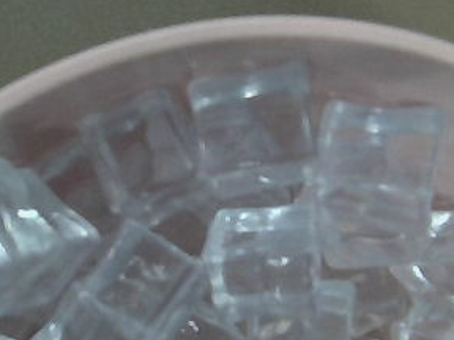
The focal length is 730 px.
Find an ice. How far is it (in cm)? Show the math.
Location: (404, 137)
Opposite edges: (318, 183), (433, 190)
Apparent span = √((433 − 318)² + (190 − 183)²) = 115 px
Real span ≈ 2.4 cm
Depth = focal length × real span / apparent span = 730 × 2.4 / 115 = 15.2 cm
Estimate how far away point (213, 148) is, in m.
0.150
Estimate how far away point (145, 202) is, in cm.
15.7
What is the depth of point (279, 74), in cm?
13.8
